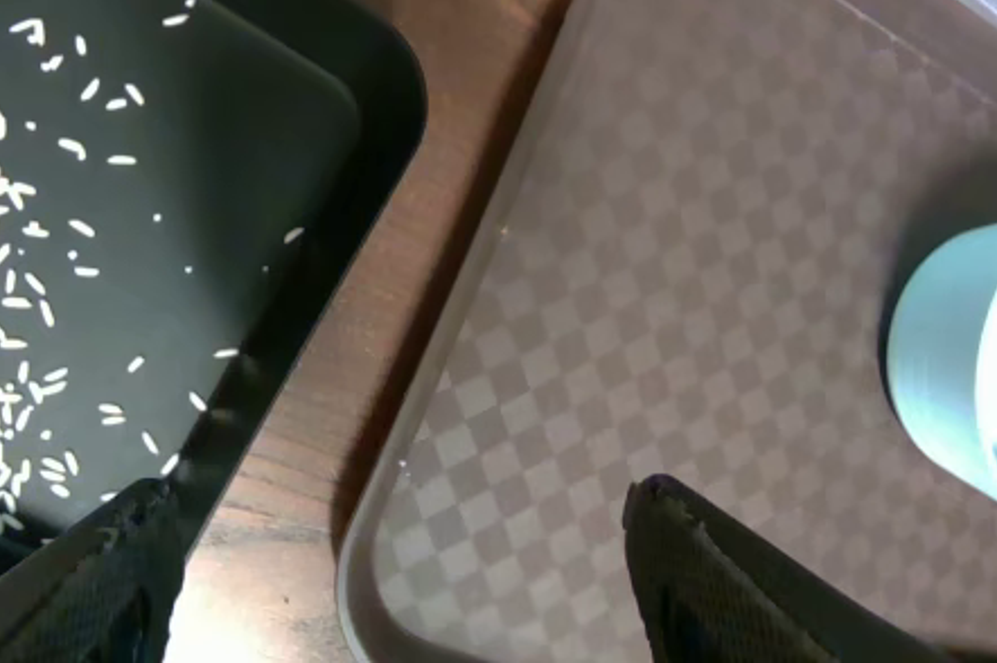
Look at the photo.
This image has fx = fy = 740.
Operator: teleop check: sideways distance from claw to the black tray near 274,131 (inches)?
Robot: Left by 1.5 inches
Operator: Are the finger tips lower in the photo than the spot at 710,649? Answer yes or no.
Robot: No
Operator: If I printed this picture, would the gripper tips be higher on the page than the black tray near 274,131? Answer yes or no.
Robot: No
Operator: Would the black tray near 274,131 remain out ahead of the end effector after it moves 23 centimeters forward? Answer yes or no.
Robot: No
